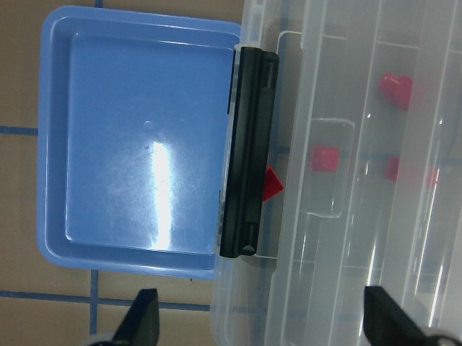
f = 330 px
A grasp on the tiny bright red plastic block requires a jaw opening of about 4.1 cm.
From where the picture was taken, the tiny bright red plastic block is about 43.4 cm away.
